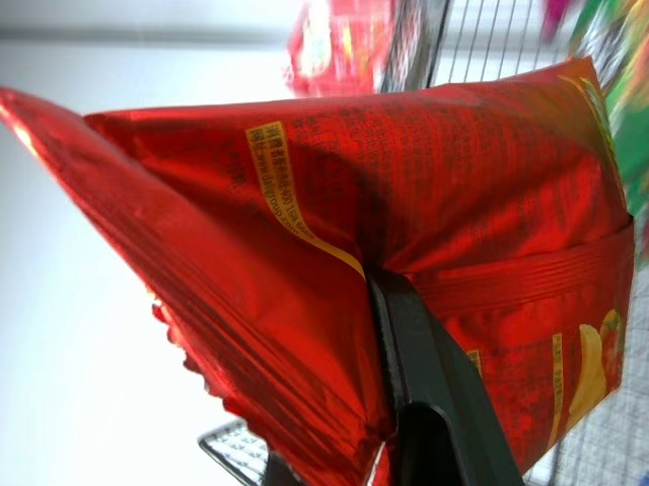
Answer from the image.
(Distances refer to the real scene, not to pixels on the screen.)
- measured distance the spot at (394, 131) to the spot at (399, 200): 1.5 centimetres
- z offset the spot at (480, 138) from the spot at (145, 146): 2.9 centimetres
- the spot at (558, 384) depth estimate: 11.2 centimetres
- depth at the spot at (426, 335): 7.0 centimetres
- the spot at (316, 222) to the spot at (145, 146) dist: 3.5 centimetres
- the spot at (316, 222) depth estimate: 8.5 centimetres
